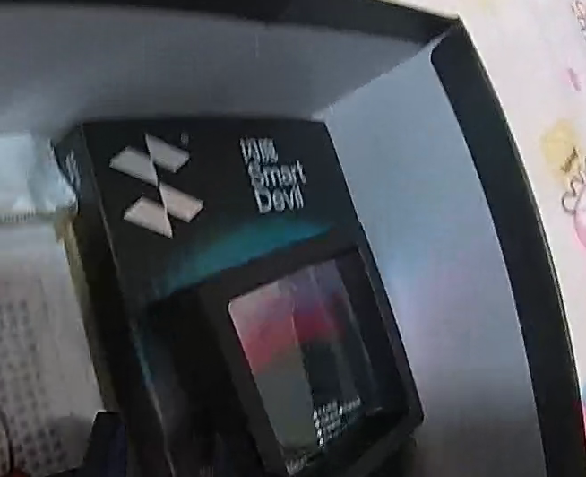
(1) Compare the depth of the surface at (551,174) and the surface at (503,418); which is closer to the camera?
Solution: the surface at (503,418)
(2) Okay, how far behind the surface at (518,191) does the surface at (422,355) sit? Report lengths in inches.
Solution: approx. 1.4 in
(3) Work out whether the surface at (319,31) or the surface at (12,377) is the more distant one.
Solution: the surface at (319,31)
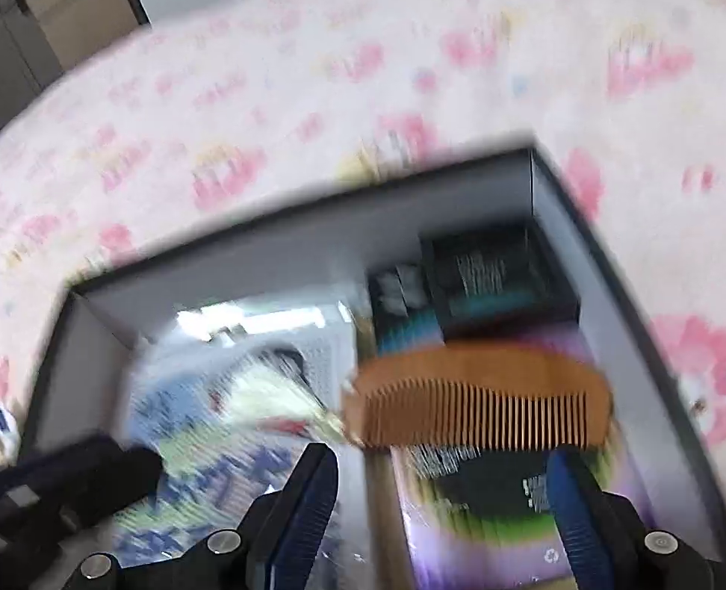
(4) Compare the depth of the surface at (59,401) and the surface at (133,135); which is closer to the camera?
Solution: the surface at (59,401)
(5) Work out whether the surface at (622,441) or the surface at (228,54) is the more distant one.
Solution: the surface at (228,54)
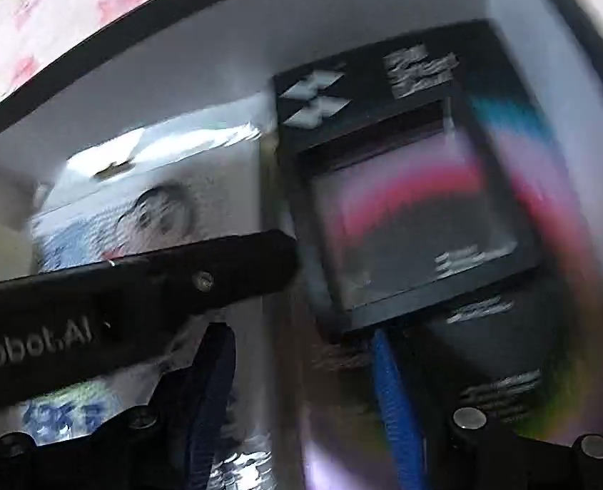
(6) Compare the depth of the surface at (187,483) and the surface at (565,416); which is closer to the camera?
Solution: the surface at (187,483)
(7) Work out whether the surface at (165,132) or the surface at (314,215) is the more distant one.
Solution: the surface at (165,132)
